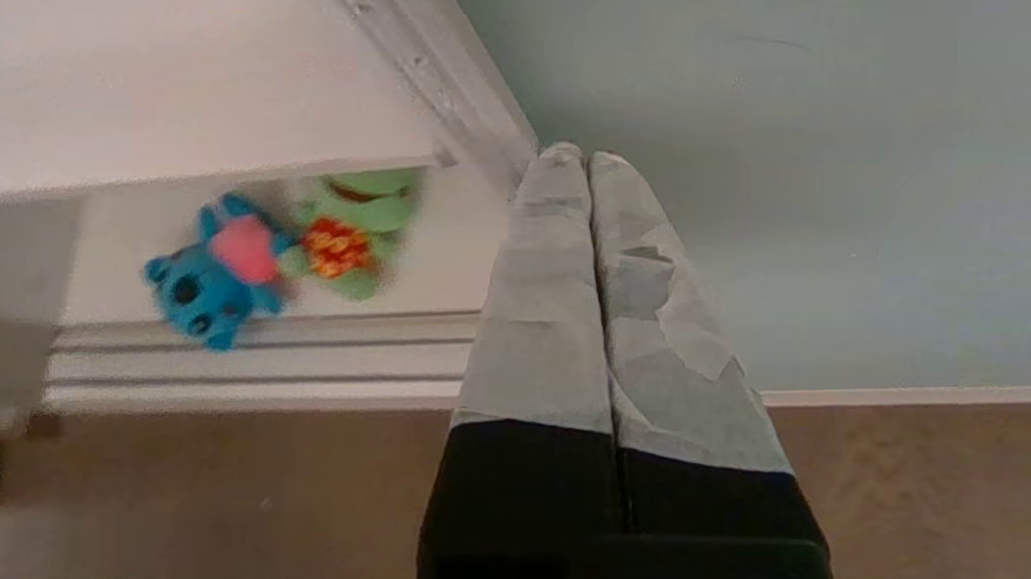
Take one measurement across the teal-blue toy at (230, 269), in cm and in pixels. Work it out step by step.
Real span ≈ 16.5 cm
Endpoints: (174, 326), (276, 224)
Apparent span = √((276 − 174)² + (326 − 224)²) = 144 px
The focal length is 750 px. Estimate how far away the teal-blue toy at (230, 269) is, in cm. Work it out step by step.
Depth = focal length × real span / apparent span = 750 × 16.5 / 144 = 85.9 cm
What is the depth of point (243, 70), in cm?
44.3
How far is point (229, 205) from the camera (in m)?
0.899
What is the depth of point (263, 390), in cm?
91.5
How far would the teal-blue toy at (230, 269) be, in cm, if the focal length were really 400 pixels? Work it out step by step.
Depth = focal length × real span / apparent span = 400 × 16.5 / 144 = 45.8 cm
